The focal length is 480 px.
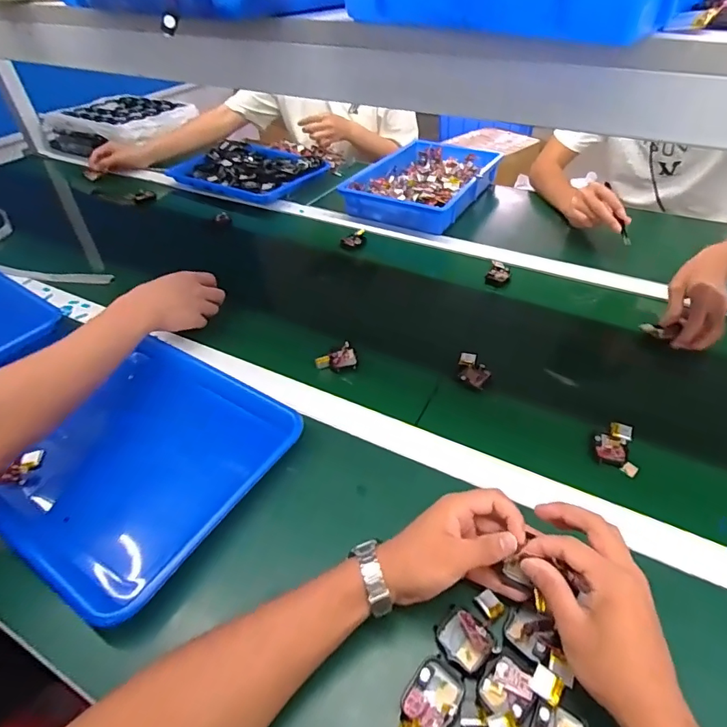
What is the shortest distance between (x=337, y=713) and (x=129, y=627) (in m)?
0.19

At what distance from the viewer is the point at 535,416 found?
60.4cm

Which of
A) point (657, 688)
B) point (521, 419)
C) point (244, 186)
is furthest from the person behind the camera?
point (244, 186)

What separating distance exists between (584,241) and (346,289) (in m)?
0.80

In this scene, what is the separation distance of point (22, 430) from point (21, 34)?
0.40 metres

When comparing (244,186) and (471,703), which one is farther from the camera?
(244,186)

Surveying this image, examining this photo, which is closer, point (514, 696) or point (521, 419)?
point (514, 696)

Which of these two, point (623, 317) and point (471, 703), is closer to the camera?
point (471, 703)

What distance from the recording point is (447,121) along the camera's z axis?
2569 millimetres

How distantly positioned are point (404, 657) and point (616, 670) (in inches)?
6.26

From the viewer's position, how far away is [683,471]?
0.52 metres

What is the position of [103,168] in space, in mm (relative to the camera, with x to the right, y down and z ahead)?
(-623, -487, 1168)

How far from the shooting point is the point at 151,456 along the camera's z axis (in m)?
0.62

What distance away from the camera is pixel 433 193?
0.92 m

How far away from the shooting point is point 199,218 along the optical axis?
1.15 meters

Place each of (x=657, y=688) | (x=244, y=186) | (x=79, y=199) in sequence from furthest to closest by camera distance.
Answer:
1. (x=79, y=199)
2. (x=244, y=186)
3. (x=657, y=688)

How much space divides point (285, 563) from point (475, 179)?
2.485 feet

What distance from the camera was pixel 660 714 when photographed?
0.31 m

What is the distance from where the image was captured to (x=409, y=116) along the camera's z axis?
1.16 metres

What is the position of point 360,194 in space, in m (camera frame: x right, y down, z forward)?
(-0.002, -0.342, 0.909)

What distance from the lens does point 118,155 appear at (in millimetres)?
1175

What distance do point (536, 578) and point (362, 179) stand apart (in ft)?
2.66

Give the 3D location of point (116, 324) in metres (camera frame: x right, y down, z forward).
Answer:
(-0.282, -0.053, 0.585)
